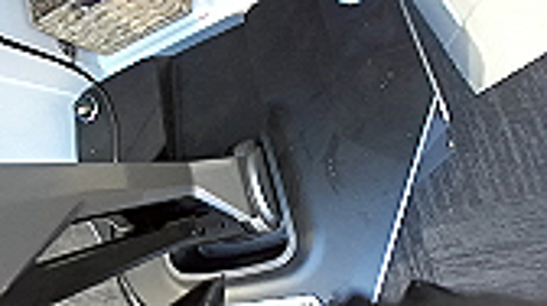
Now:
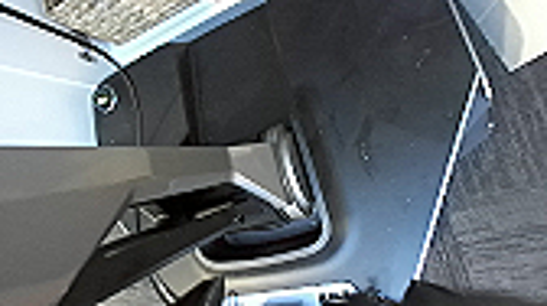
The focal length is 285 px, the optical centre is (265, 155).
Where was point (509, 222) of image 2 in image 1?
[478, 239]
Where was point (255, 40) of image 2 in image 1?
[234, 57]
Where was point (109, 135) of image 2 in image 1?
[89, 144]
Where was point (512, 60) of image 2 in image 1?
[477, 83]
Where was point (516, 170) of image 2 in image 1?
[483, 189]
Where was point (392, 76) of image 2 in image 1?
[358, 97]
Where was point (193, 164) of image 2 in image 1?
[148, 178]
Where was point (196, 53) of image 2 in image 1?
[179, 66]
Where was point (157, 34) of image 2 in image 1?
[143, 46]
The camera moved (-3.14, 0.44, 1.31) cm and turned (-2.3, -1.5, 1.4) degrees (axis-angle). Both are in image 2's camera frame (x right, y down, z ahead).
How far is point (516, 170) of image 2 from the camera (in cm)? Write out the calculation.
In image 1: (483, 189)
Lens distortion: small
With the camera's turn undone = (483, 189) rotated by (2.3, 1.5, -1.4) degrees = (495, 173)
Parallax in x = 495 - 516 = -21 px
Pixels from centre = 495 - 265 = 230 px
Depth = (focal length * move right - pixels from centre * move ahead) / parallax = (285 * (-3.14) - 230 * 1.31) / (-21) = (-894.9 - 301.3) / (-21) = -1196.2 / (-21) = 57.0 cm
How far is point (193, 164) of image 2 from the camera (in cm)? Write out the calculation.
In image 1: (148, 178)
Lens distortion: small
With the camera's turn undone = (148, 178) rotated by (2.3, 1.5, -1.4) degrees = (157, 169)
Parallax in x = 157 - 193 = -36 px
Pixels from centre = 157 - 265 = -108 px
Depth = (focal length * move right - pixels from centre * move ahead) / parallax = (285 * (-3.14) - (-108) * 1.31) / (-36) = (-894.9 - (-141.48)) / (-36) = -753.42 / (-36) = 20.9 cm
